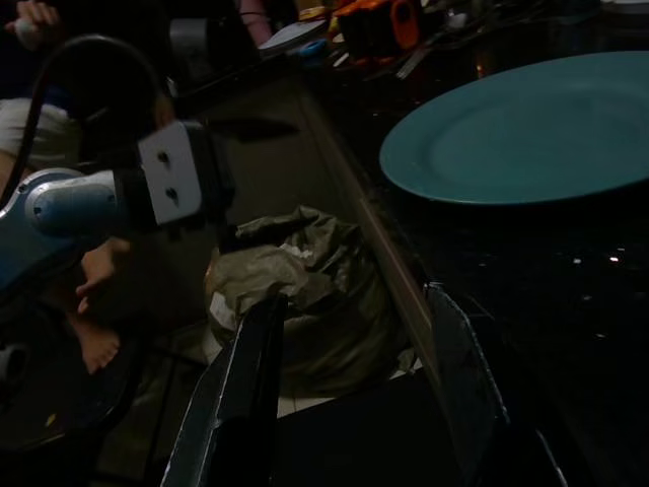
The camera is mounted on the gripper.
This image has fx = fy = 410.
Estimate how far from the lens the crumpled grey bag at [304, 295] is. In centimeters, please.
93.1 cm from the camera.
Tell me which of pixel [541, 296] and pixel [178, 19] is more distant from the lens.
Looks like pixel [178, 19].
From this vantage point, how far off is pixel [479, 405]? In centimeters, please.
I'd estimate 7.3 cm.
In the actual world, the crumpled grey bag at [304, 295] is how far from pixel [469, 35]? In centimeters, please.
Best guess: 59.7 cm.
